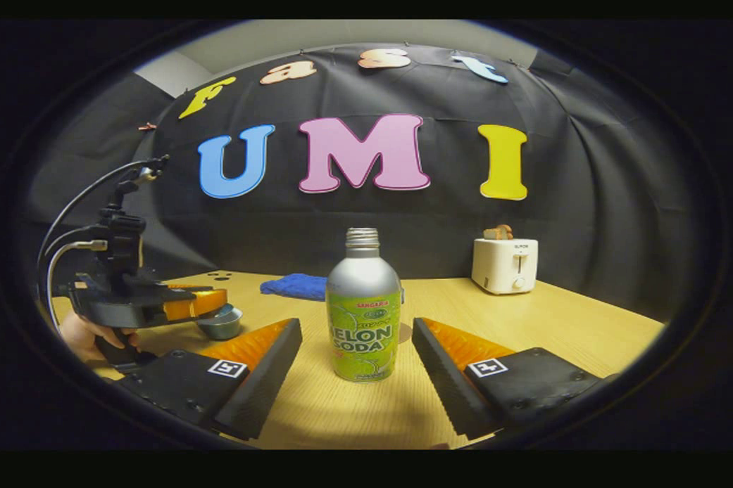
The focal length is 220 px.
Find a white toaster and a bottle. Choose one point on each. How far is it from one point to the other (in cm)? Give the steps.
White toaster: at (504, 264), depth ≈ 48.3 cm
Bottle: at (363, 292), depth ≈ 17.9 cm
Offset across the image ≈ 37.1 cm
Depth offset = 48.3 − 17.9 = 30.4 cm
Total distance = √(offset across the image² + depth offset²) = √(37.1² + 30.4²) = 48.0 cm
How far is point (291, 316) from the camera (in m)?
0.401
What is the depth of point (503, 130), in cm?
54.4
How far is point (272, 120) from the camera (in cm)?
61.3
